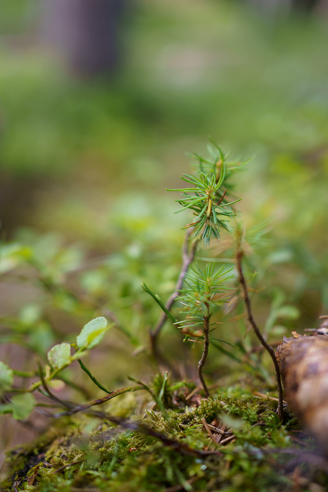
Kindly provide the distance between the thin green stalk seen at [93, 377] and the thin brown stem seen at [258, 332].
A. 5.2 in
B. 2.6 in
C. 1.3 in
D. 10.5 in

B. 2.6 in

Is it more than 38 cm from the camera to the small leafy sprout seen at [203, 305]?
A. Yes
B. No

B. No

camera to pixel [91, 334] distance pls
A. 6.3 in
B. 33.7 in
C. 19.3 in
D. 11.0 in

A. 6.3 in

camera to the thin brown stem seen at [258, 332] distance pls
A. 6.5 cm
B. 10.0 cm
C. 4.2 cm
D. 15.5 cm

D. 15.5 cm

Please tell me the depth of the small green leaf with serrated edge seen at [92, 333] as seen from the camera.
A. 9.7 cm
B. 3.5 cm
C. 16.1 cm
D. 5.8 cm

C. 16.1 cm

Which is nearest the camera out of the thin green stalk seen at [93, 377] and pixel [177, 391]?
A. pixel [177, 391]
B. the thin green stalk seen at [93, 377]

B. the thin green stalk seen at [93, 377]

